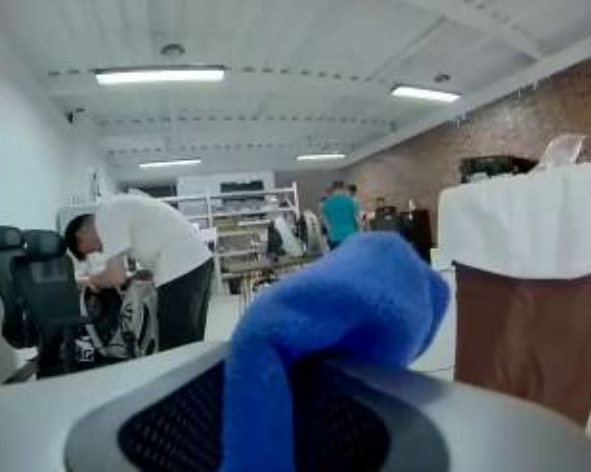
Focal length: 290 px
1. Can you see the cloth?
Yes.
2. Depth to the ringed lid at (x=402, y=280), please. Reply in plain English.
This image doesn't seem to have a ringed lid in it.
3. Checking: how far is the surface at (x=486, y=16) from the surface at (x=337, y=102)? Reply in plain English.
Just about 2.44 m.
4. From the camera, how far is the surface at (x=96, y=163)? Reply in plain English.
About 3.78 m from the camera.
